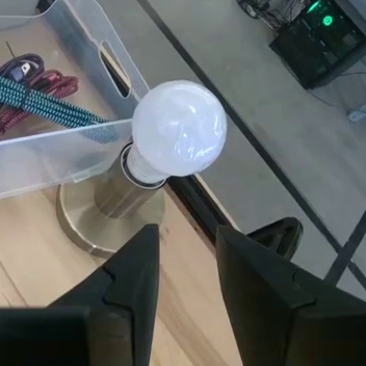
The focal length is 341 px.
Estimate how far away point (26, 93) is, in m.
0.269
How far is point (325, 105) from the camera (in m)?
2.566
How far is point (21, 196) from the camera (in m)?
0.275
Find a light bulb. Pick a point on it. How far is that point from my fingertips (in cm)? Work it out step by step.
Where the fingertips would meet: at (191, 237), depth: about 10.9 cm
Light bulb: at (177, 127), depth: about 19.3 cm
Forward = object depth - fingertip depth = 19.3 - 10.9 = 8.4 cm
Right of the fingertips: about 0.0 cm
Down from the fingertips: about -4.8 cm
Total distance = sqrt(forward^2 + right^2 + down^2) = sqrt(8.4^2 + 0.0^2 + (-4.8)^2) = 9.7 cm
